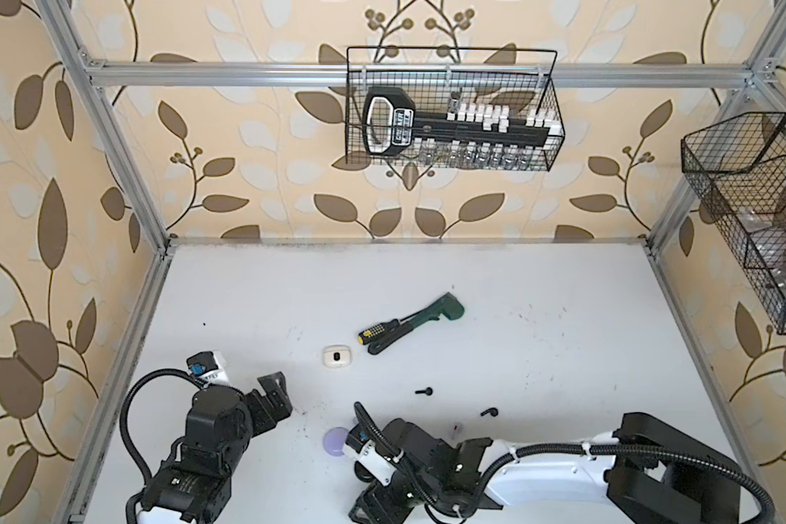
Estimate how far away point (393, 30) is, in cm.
89.0
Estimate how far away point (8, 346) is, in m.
0.780
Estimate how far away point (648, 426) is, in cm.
49.4
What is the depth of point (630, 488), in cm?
45.8
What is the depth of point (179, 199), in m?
1.181
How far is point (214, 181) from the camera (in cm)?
113.0
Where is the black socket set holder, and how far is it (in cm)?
(391, 121), 84.8 cm
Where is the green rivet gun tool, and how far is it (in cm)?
(376, 336), 103.2 cm
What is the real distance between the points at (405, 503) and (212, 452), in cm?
28.4
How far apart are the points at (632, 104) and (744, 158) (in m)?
0.219
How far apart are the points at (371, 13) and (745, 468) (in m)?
1.029
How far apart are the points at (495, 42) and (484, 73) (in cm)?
5.3
